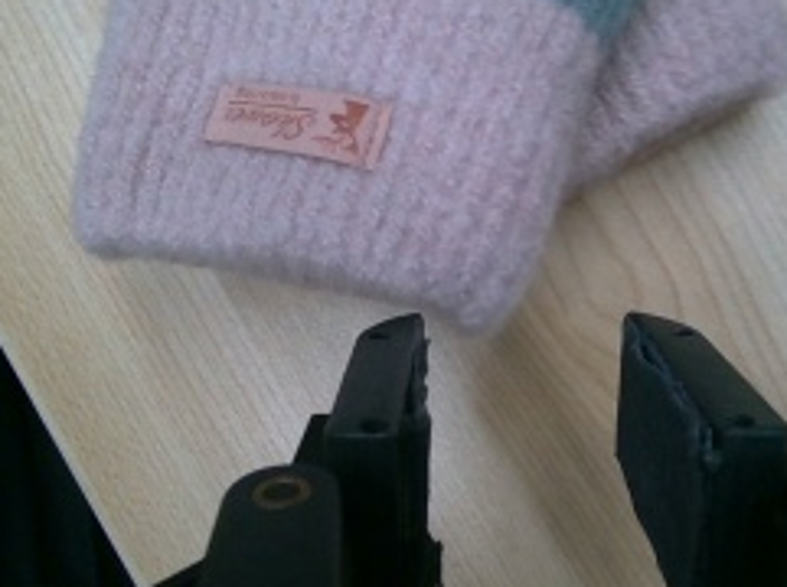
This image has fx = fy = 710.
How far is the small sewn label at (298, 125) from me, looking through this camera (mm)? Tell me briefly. The small sewn label at (298, 125) has a depth from the camera of 106 mm.
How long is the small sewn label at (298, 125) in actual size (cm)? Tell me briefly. The longest measurement of the small sewn label at (298, 125) is around 2.7 cm.
